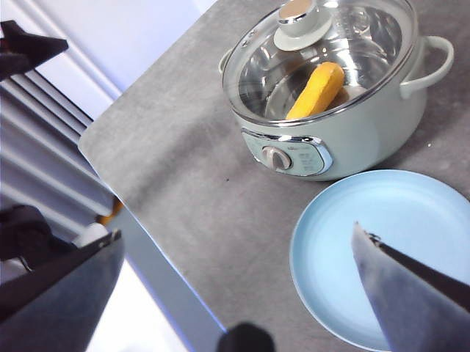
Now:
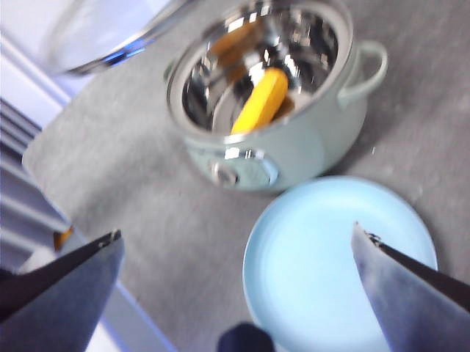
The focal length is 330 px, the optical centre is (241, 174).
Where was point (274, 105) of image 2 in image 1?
[330, 95]
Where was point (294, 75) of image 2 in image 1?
[351, 68]
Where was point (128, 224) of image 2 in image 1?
[177, 205]
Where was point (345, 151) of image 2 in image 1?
[400, 143]
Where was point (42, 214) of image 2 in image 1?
[85, 201]
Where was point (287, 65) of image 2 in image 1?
[344, 59]
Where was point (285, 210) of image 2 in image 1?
[334, 198]
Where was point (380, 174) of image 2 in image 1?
[435, 169]
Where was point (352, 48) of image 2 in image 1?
[417, 41]
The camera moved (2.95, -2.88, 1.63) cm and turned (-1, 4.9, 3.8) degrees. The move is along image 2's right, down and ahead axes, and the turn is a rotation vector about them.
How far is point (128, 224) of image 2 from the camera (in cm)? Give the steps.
Match in image 1: (177, 205)
Lens distortion: small
Corrected for the turn = (177, 205) rotated by (1, -4.9, -3.8) degrees = (149, 205)
Shift in x = 149 - 128 = 21 px
Pixels from centre = 149 - 241 = -92 px
Depth = (focal length * move right - pixels from centre * move ahead) / shift = (330 * 2.95 - (-92) * 1.63) / 21 = (973.5 - (-149.96)) / 21 = 1123.46 / 21 = 53.5 cm
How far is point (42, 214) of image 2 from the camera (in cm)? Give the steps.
Match in image 1: (85, 201)
Lens distortion: small
Corrected for the turn = (85, 201) rotated by (1, -4.9, -3.8) degrees = (51, 208)
Shift in x = 51 - 42 = 9 px, too small to triangulate
Depth ≈ 153.2 cm
